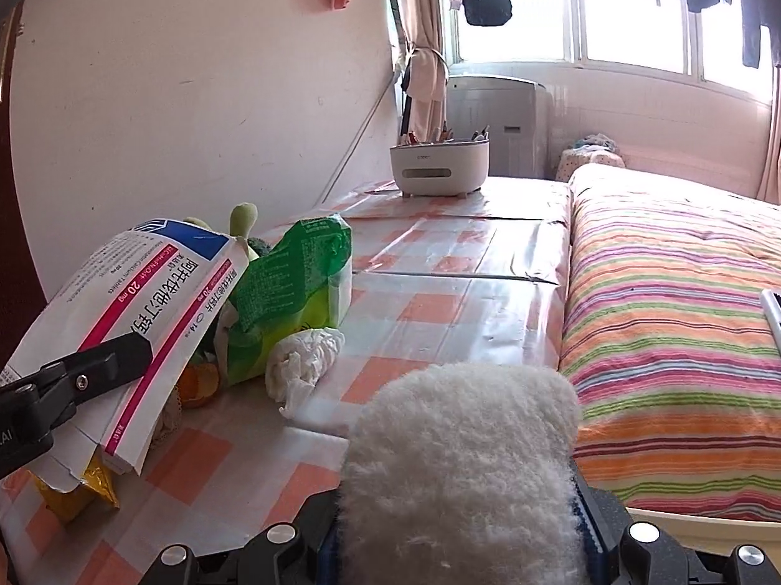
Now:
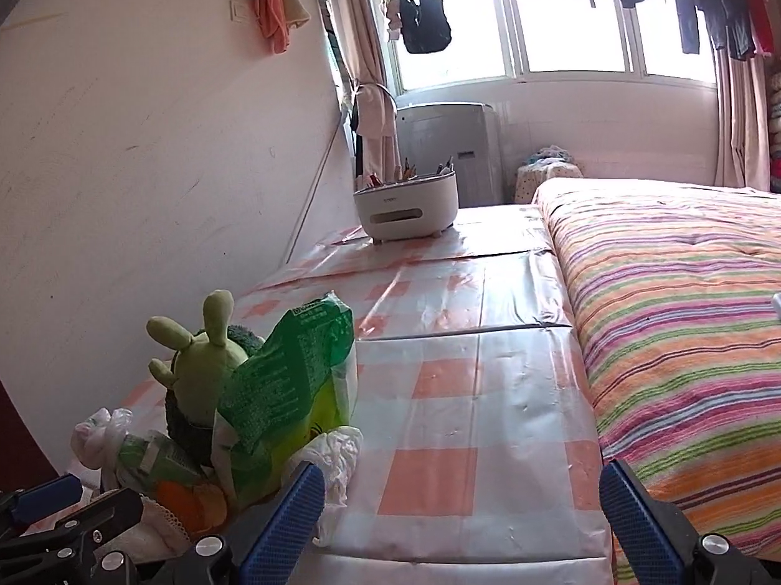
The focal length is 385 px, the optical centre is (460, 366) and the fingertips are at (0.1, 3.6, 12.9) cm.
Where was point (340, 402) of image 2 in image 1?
[331, 309]
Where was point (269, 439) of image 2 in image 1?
[263, 325]
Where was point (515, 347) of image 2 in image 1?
[500, 293]
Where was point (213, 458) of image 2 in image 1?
[215, 341]
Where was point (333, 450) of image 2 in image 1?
[314, 341]
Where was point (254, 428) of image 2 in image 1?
[252, 311]
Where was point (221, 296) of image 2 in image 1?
[247, 208]
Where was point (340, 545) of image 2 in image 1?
[301, 420]
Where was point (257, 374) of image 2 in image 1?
[263, 267]
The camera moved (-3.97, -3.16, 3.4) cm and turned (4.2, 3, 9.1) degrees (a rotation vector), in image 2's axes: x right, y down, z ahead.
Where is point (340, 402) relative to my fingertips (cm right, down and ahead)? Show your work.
Match in image 1: (331, 309)
Lens distortion: too large to triangulate
Estimated depth ~ 25.0 cm
Right of the camera ~ -8.1 cm
Down from the camera ~ 2.4 cm
From the fingertips = (right, down, depth) - fingertips = (-8.1, 2.4, 25.0) - (0.1, 3.6, 12.9) = (-8.2, -1.2, 12.1) cm
Would closing now pinch that exact spot? no
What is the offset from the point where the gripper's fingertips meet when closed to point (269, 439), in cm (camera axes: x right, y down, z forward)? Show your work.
Match in image 1: (263, 325)
Lens distortion: too large to triangulate
Estimated depth ~ 20.2 cm
Right of the camera ~ -11.2 cm
Down from the camera ~ 4.3 cm
From the fingertips = (right, down, depth) - fingertips = (-11.2, 4.3, 20.2) - (0.1, 3.6, 12.9) = (-11.3, 0.7, 7.3) cm
Would closing now pinch that exact spot? no
